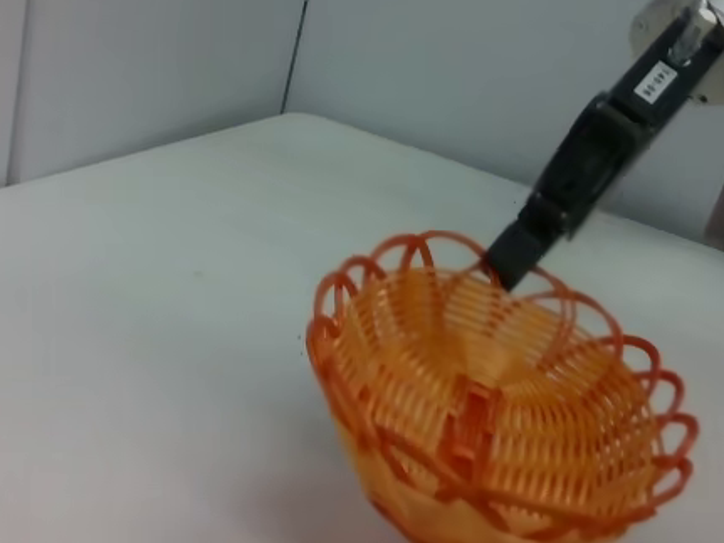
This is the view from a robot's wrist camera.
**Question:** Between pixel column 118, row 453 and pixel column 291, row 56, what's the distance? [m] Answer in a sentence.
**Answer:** The real-world distance between pixel column 118, row 453 and pixel column 291, row 56 is approximately 0.584m.

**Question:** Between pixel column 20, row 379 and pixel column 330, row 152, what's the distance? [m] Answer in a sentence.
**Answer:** The real-world distance between pixel column 20, row 379 and pixel column 330, row 152 is approximately 0.460m.

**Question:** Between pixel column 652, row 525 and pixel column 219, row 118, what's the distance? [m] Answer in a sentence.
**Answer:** The real-world distance between pixel column 652, row 525 and pixel column 219, row 118 is approximately 0.507m.

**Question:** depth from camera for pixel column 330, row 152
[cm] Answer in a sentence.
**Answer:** The camera sees pixel column 330, row 152 at a depth of 83.7cm.

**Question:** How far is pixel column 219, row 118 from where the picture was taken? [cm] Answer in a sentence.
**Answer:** From the lens, pixel column 219, row 118 is about 82.4cm away.

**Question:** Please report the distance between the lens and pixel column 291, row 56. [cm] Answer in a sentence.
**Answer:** In this image, the depth of pixel column 291, row 56 is roughly 90.8cm.

